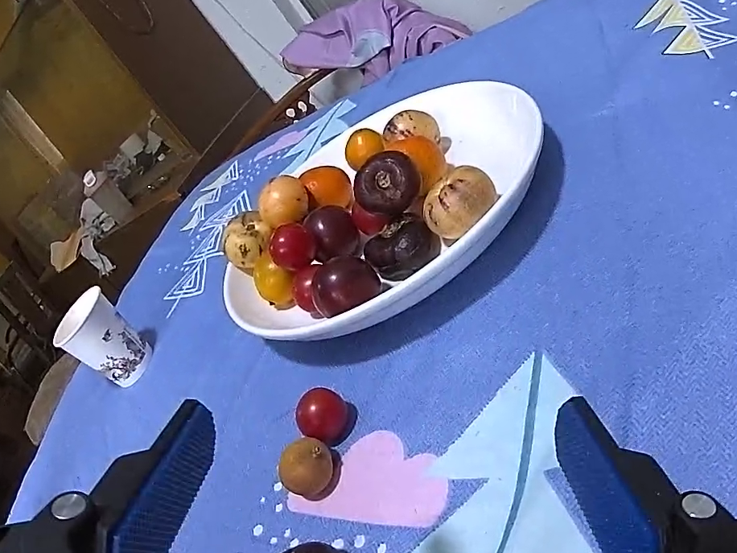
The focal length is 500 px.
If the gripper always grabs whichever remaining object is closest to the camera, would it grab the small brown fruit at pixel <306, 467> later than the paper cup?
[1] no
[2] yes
1
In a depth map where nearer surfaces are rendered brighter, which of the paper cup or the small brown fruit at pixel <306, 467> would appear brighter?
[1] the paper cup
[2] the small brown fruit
2
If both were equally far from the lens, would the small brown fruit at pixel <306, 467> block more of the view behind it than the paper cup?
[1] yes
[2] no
2
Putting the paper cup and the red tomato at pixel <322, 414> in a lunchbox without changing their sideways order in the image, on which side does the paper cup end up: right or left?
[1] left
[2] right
1
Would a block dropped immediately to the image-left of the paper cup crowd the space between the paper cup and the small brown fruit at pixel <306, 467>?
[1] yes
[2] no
2
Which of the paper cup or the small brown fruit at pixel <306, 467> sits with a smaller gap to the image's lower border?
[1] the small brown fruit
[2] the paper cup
1
